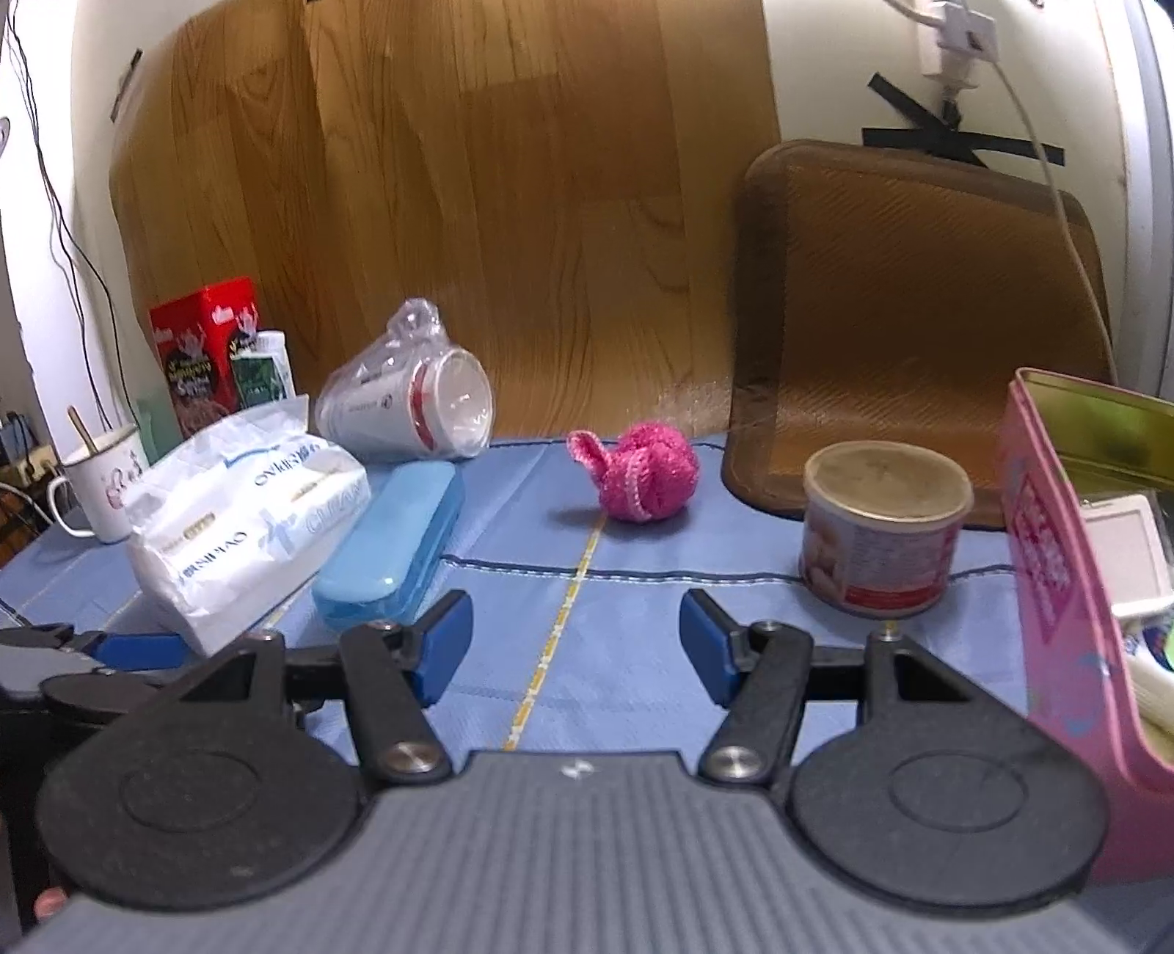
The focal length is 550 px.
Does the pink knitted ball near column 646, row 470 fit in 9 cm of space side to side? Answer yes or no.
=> yes
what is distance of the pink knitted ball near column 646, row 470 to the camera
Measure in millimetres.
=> The pink knitted ball near column 646, row 470 appears at a camera distance of 303 mm.
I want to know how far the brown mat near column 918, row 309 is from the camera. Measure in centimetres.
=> The camera sees the brown mat near column 918, row 309 at a depth of 36 cm.
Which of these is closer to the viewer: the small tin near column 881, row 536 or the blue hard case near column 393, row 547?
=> Weighing the small tin near column 881, row 536 against the blue hard case near column 393, row 547 for camera distance, the nearer is the small tin.
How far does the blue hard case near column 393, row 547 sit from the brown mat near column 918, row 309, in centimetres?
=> The distance from the brown mat near column 918, row 309 to the blue hard case near column 393, row 547 is 41 cm.
